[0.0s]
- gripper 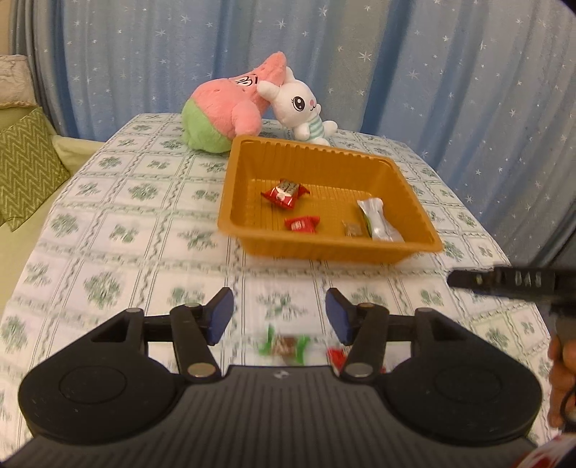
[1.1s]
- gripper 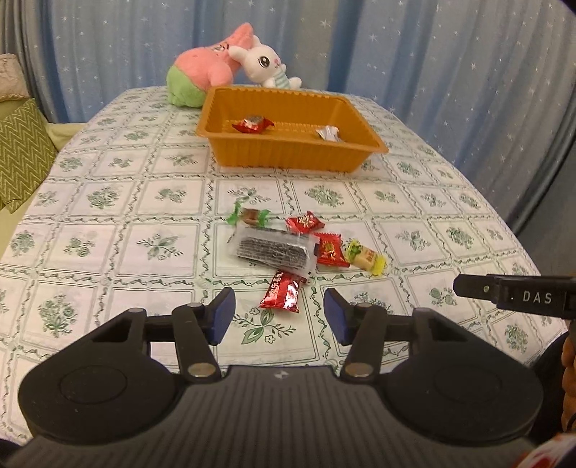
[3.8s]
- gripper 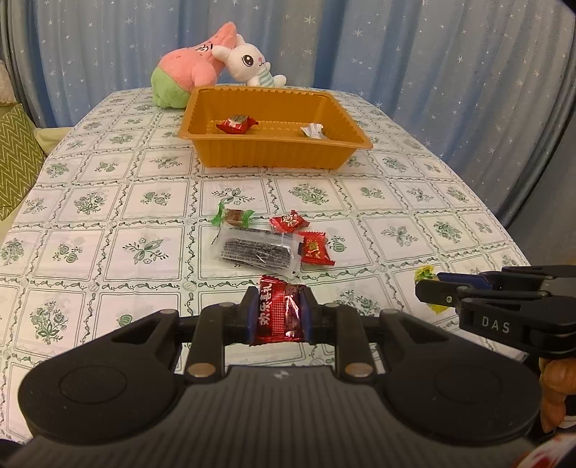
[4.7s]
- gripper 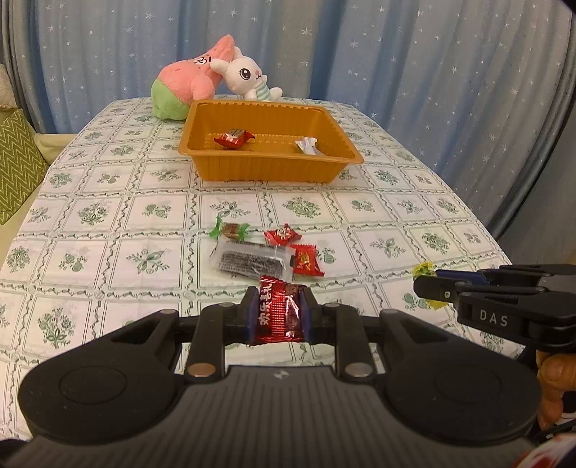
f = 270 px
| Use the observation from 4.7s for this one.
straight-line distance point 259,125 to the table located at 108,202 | 32 centimeters |
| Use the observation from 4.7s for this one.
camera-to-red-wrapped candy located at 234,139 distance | 45 centimeters |
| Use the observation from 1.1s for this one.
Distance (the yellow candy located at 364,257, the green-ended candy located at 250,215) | 13 centimeters |
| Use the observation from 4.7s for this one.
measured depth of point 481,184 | 104 centimeters |
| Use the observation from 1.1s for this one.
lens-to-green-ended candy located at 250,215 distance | 29 centimeters |
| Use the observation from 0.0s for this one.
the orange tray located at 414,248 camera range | 29 centimeters |
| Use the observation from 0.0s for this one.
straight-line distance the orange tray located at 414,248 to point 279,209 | 19 centimeters |
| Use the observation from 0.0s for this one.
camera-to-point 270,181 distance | 43 centimeters |
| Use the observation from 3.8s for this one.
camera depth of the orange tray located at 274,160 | 38 centimeters |
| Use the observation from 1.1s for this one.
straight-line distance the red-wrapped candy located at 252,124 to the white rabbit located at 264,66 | 21 centimeters |
